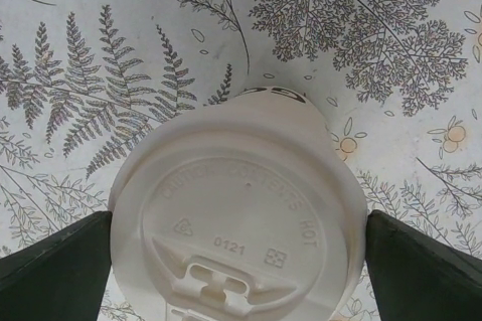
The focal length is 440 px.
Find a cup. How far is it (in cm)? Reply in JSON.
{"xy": [236, 201], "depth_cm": 13.0}
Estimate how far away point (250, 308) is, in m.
0.140
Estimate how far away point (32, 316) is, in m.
0.092
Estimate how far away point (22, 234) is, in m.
0.285
